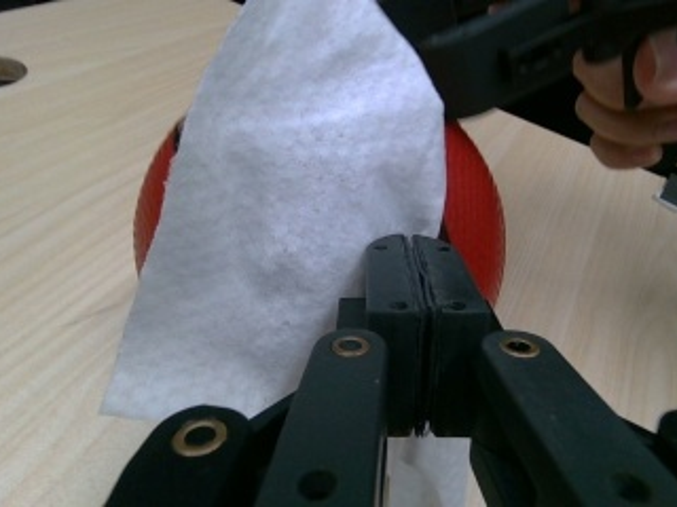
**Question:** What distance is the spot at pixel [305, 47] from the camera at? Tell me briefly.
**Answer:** Somewhere near 123 millimeters.

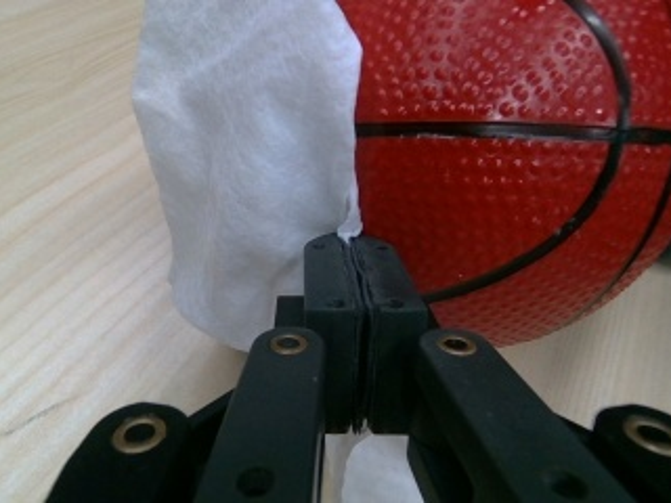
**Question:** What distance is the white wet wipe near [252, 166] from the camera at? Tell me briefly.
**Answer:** Somewhere near 94 millimeters.

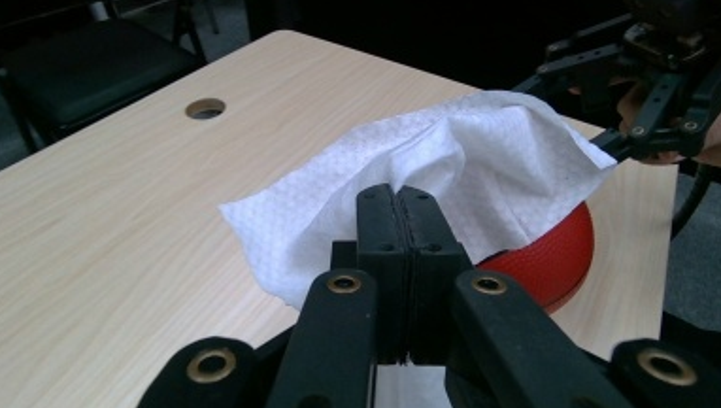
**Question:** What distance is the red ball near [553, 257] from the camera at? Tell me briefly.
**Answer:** Somewhere near 271 millimeters.

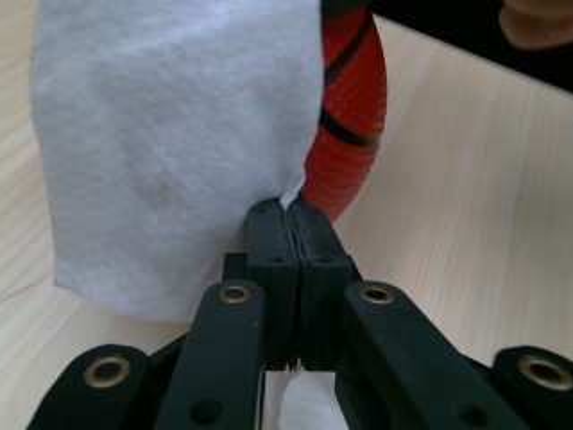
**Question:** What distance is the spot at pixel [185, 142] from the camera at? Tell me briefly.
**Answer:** Somewhere near 90 millimeters.

